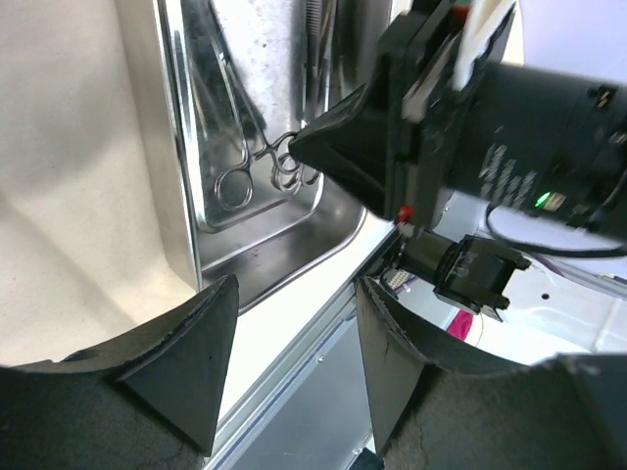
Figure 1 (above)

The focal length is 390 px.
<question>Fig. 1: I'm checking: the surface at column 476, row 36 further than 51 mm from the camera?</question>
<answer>Yes.</answer>
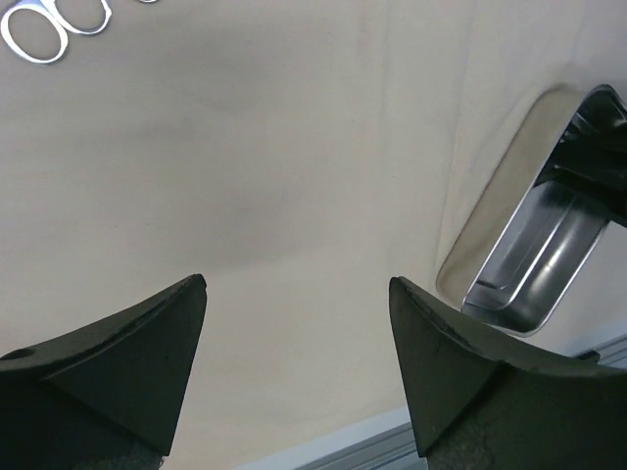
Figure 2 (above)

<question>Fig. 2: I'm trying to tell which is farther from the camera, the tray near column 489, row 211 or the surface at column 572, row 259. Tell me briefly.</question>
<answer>The surface at column 572, row 259 is further away.</answer>
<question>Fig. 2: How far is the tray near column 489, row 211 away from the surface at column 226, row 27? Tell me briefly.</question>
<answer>Best guess: 271 mm.</answer>
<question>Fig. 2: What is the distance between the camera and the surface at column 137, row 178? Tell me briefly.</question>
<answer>236 mm or so.</answer>
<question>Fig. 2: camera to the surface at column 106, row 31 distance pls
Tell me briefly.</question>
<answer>Around 202 mm.</answer>
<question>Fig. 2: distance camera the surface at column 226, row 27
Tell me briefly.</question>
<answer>That's 224 mm.</answer>
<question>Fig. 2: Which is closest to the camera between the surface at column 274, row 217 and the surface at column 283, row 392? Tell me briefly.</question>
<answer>That's the surface at column 274, row 217.</answer>
